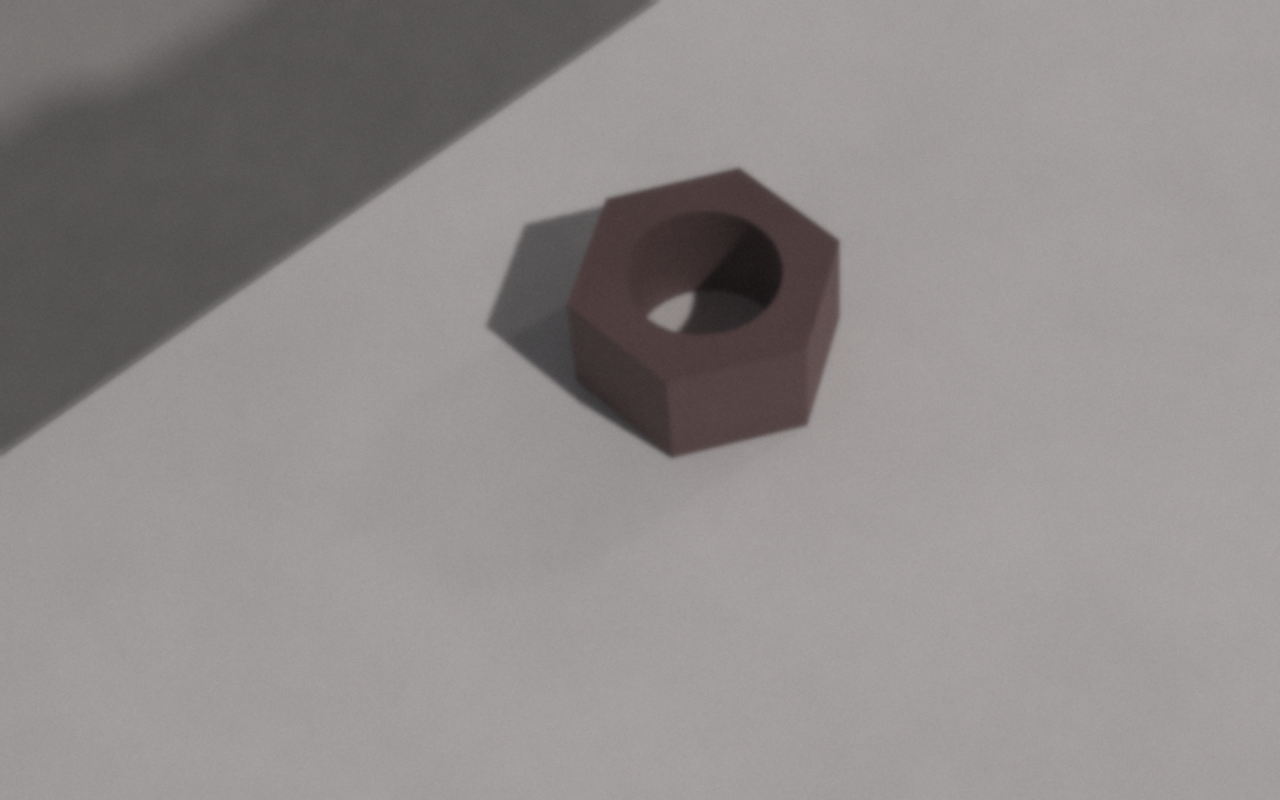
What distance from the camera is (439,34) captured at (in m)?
1.612

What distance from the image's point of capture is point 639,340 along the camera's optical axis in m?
0.457

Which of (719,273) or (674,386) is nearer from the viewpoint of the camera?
(674,386)

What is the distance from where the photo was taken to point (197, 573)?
460 millimetres

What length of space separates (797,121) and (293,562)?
0.119m

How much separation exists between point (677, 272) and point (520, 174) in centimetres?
3.9

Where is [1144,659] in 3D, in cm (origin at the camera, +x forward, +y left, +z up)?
(44.2, -7.5, -3.9)

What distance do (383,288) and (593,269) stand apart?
1.74 inches

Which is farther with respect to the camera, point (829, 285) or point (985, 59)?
point (985, 59)

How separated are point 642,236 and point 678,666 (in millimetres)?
70

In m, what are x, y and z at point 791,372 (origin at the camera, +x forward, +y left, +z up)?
(0.458, -0.023, 0.004)

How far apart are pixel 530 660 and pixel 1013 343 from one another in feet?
0.315

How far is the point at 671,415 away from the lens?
45.9 cm

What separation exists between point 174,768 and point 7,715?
0.092ft

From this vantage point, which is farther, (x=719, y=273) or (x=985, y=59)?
(x=985, y=59)

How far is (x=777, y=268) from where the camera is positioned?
0.470 metres

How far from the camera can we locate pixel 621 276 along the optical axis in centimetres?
46.4

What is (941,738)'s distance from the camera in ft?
1.430

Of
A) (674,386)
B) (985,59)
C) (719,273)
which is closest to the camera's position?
(674,386)

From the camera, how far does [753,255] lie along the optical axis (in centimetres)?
47.6

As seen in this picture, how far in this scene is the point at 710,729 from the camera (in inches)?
17.28

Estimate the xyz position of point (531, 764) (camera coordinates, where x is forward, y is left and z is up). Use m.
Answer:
(0.437, 0.016, -0.054)

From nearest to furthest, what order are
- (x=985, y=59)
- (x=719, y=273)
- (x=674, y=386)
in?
(x=674, y=386)
(x=719, y=273)
(x=985, y=59)
